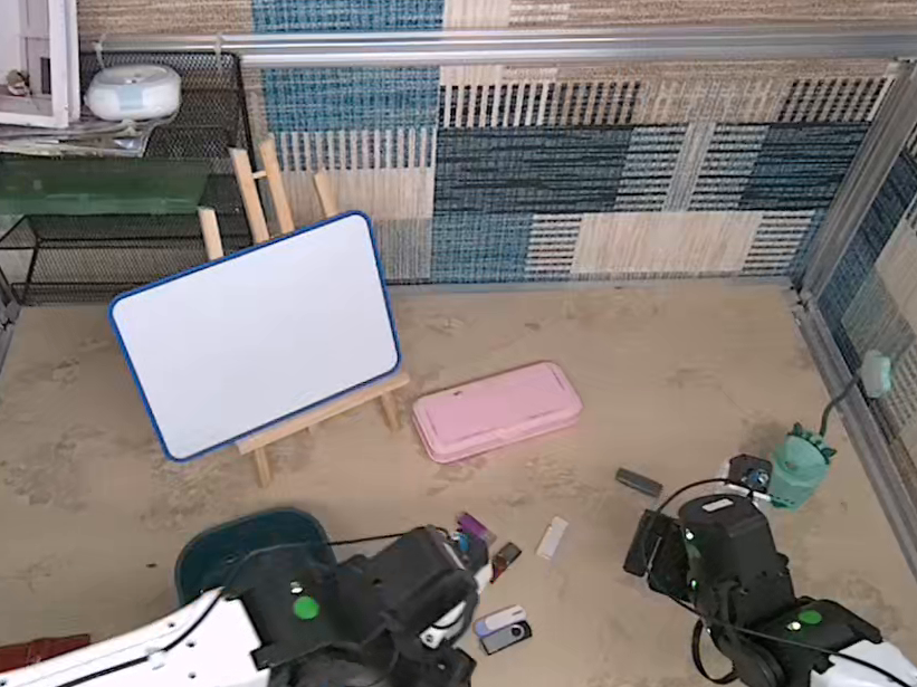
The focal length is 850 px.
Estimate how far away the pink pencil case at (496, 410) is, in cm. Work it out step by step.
Endpoints: (417, 433), (575, 386)
True span ≈ 21.4 cm
Span in the image = √((575 − 417)² + (433 − 386)²) = 165 px
Depth = focal length × true span / span in the image = 850 × 21.4 / 165 = 110.2 cm
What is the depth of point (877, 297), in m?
1.121
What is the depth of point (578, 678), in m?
0.879
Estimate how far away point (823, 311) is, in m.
1.251
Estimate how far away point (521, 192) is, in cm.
115.4
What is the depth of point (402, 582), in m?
0.554
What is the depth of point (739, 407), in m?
1.091
